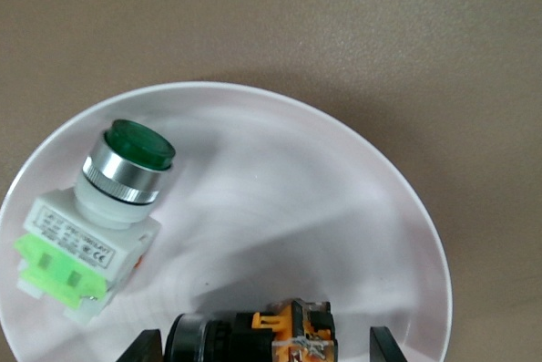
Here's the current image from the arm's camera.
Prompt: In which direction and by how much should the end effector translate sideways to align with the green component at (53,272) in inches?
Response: 3.0in left

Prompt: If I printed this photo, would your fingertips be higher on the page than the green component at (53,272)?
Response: no

